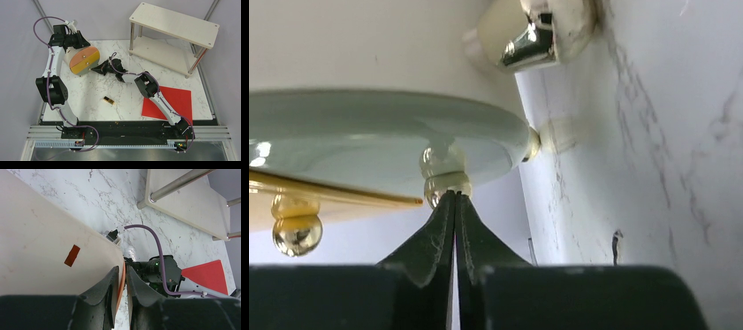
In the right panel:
Under 0.85 inches from my fingertips to the small gold knob @ (443,188)? Answer yes or no. Yes
